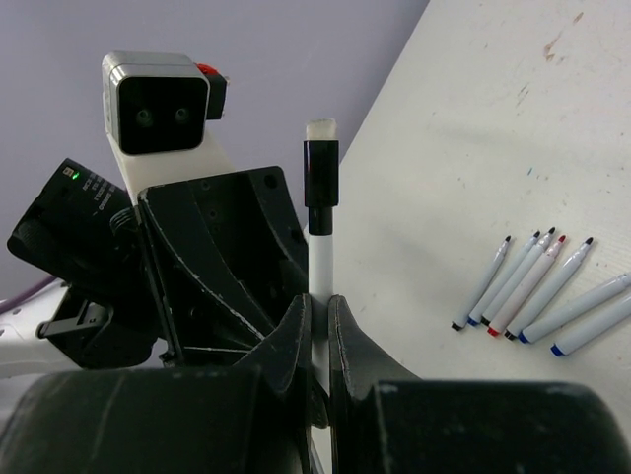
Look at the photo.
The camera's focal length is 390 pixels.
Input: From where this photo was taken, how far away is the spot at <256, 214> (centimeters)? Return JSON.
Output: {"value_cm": 19.1}
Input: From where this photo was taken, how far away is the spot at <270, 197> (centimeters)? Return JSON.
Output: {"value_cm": 19.4}
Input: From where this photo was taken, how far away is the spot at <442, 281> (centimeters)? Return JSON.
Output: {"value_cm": 35.8}
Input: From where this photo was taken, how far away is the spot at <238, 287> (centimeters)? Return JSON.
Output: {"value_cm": 16.0}
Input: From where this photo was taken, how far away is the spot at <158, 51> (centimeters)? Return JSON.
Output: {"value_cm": 54.3}
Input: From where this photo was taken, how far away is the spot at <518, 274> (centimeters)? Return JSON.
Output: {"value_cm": 28.9}
